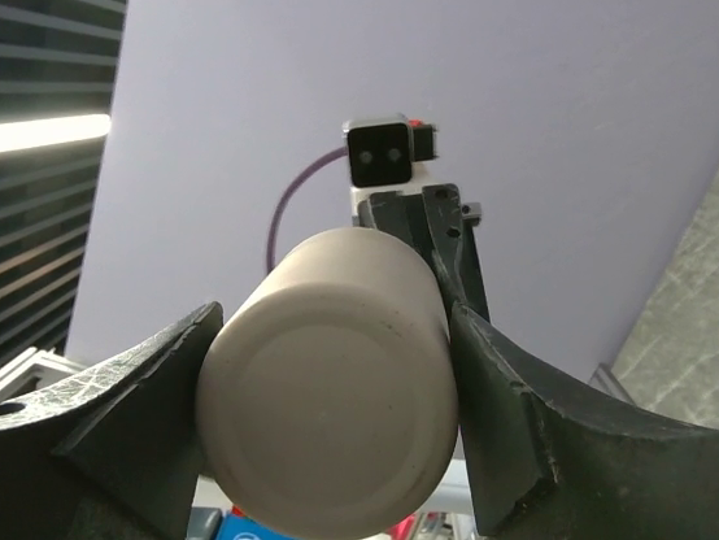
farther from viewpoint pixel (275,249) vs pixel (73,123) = Pixel (73,123).
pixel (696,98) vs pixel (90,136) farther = Pixel (90,136).
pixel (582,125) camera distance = 71.3 centimeters.
